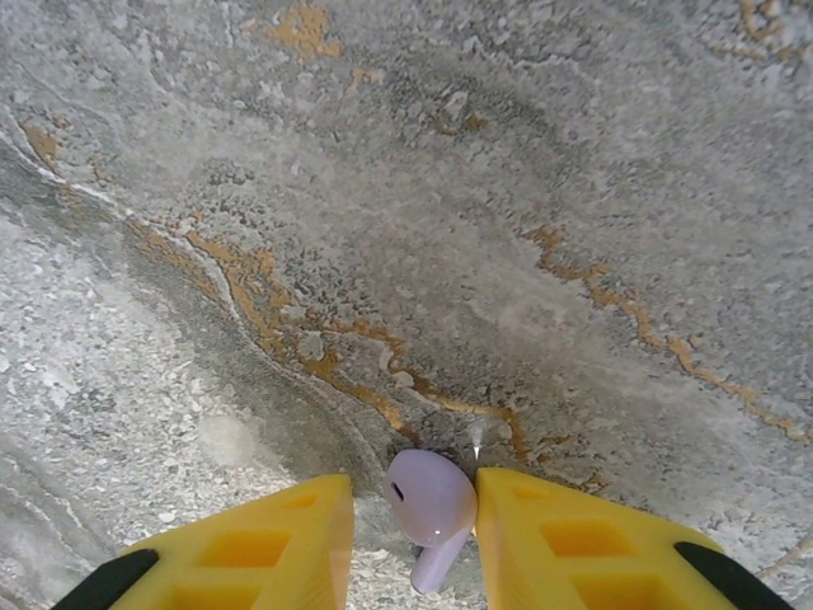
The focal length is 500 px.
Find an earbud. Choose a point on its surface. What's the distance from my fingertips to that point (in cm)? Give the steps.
Where the fingertips would meet: pixel (413, 493), depth ≈ 9.3 cm
Earbud: pixel (430, 494), depth ≈ 8.7 cm
Forward = object depth - fingertip depth = 8.7 - 9.3 = -0.6 cm
Right of the fingertips ≈ 0.3 cm
Down from the fingertips ≈ -0.2 cm
Distance = √(forward² + right² + down²) = √((-0.6)² + 0.3² + (-0.2)²) = 0.7 cm
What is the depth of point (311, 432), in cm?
9.4
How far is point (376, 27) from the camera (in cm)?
6.9
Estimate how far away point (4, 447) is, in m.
0.106
